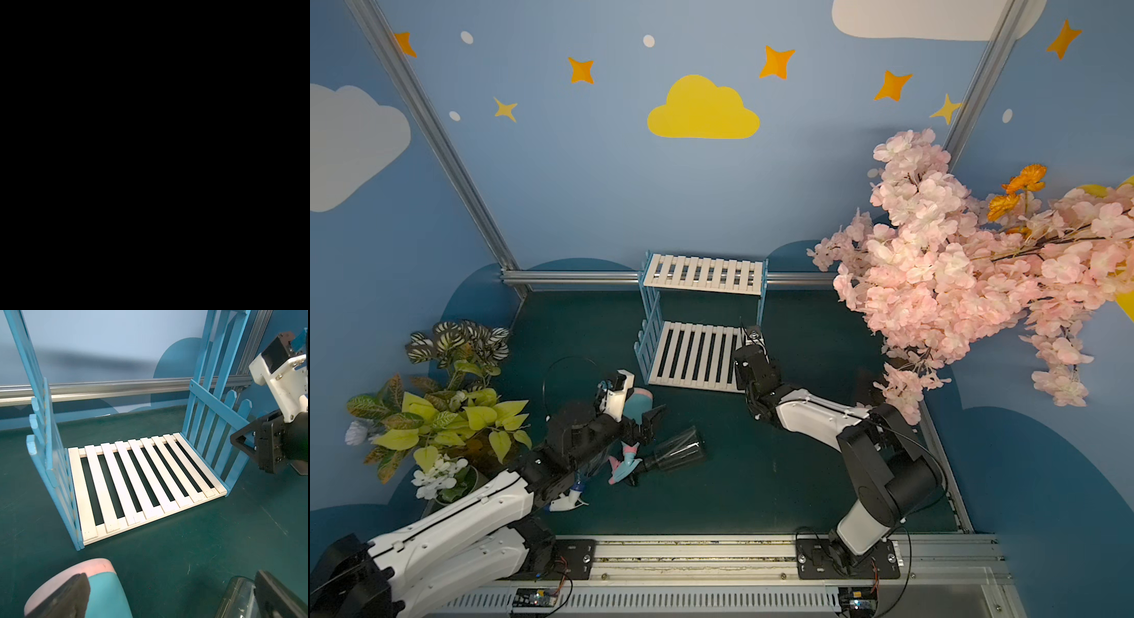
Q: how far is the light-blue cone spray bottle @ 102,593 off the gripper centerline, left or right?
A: Left 6.4 centimeters
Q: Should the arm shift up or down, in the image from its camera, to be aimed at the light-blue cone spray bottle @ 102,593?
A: Down
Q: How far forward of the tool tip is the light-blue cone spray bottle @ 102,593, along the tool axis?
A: 3.5 centimeters
